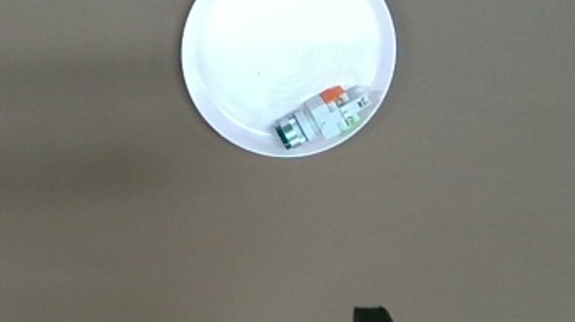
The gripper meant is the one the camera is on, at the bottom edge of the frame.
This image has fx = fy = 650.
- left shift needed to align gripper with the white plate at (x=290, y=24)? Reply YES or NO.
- NO
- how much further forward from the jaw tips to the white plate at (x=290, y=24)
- Estimated 0.412 meters.
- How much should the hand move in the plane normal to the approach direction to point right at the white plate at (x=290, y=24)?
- It's 0.088 meters right and 0.067 meters up.
